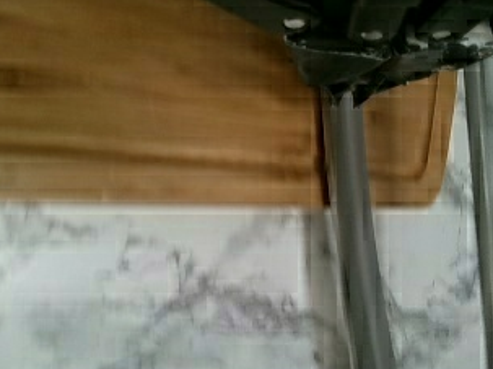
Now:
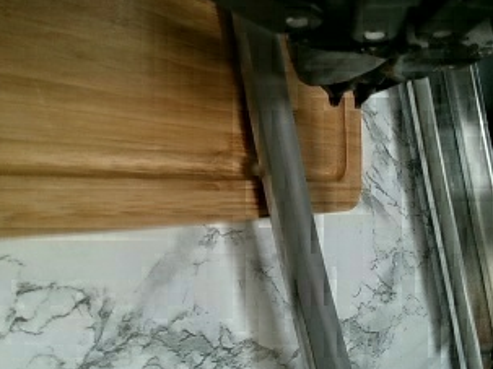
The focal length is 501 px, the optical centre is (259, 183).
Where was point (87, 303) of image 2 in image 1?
[176, 257]
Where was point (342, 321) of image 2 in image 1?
[406, 308]
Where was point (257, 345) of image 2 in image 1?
[317, 315]
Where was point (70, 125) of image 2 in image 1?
[171, 125]
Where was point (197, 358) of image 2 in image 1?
[260, 315]
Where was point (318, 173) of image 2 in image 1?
[394, 172]
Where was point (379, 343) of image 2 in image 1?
[448, 339]
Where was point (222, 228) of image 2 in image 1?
[295, 212]
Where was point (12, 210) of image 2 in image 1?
[123, 186]
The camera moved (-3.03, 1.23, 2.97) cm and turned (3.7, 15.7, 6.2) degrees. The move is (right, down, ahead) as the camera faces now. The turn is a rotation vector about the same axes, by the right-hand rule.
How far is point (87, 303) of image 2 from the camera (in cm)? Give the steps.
Match in image 1: (176, 257)
Lens distortion: small
Without the rotation = (176, 257) rotated by (-3.7, -15.7, -6.2) degrees = (34, 316)
Shift in x = 34 - 87 = -53 px
Pixels from centre = 34 - 259 = -225 px
Depth = (focal length · move right - pixels from centre · move ahead) / shift = (501 · (-3.03) - (-225) · 2.97) / (-53) = (-1518.03 - (-668.25)) / (-53) = -849.78 / (-53) = 16.0 cm
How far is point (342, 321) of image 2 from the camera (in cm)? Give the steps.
Match in image 1: (406, 308)
Lens distortion: small
Without the rotation = (406, 308) rotated by (-3.7, -15.7, -6.2) degrees = (280, 328)
Shift in x = 280 - 342 = -62 px
Pixels from centre = 280 - 259 = 21 px
Depth = (focal length · move right - pixels from centre · move ahead) / shift = (501 · (-3.03) - 21 · 2.97) / (-62) = (-1518.03 - 62.37) / (-62) = -1580.4 / (-62) = 25.5 cm
